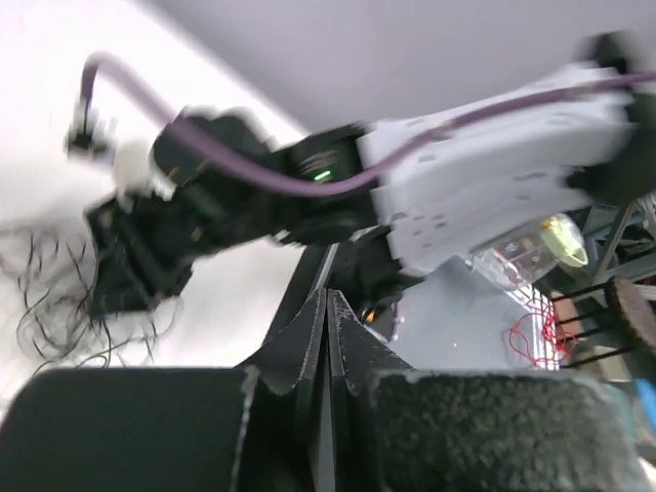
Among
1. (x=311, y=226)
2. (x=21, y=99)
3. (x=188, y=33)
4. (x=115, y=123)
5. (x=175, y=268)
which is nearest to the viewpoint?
(x=311, y=226)

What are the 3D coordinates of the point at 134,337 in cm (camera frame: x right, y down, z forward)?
(-20.4, 8.9, 41.7)

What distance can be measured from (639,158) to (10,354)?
1.759ft

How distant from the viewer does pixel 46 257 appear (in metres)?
0.404

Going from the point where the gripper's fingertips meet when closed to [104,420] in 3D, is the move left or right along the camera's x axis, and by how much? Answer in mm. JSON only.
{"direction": "left", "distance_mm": 16}

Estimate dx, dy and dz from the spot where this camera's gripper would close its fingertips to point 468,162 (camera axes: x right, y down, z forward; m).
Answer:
(0.105, -0.084, 0.151)

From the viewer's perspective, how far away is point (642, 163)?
29.2 centimetres

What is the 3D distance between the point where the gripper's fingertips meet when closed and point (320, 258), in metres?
0.467

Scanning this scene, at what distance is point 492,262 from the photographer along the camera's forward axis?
82.0 centimetres

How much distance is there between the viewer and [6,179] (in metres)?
0.415

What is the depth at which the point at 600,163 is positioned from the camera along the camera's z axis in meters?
0.306

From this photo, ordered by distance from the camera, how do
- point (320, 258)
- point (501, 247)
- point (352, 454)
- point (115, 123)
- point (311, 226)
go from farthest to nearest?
1. point (501, 247)
2. point (320, 258)
3. point (115, 123)
4. point (311, 226)
5. point (352, 454)

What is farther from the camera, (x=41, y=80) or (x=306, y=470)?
(x=41, y=80)

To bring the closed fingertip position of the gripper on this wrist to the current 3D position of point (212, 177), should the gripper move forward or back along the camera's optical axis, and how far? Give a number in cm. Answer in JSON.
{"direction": "forward", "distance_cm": 12.2}

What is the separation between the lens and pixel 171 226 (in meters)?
0.331

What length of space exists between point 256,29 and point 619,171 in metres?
0.584

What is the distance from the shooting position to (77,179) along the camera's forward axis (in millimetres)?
457

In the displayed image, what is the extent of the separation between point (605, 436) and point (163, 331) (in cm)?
46.0

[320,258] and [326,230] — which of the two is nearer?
[326,230]

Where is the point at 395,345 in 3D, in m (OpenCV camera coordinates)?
(0.100, 0.144, 0.620)

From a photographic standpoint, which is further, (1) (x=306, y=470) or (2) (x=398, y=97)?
(2) (x=398, y=97)

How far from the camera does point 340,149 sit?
1.030 ft

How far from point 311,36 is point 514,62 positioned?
0.319 metres

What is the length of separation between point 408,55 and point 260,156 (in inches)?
18.13

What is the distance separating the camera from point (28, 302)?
1.238ft

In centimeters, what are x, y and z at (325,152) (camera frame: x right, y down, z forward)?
(-0.4, -7.8, 31.3)

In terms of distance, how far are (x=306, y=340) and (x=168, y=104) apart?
1.954ft
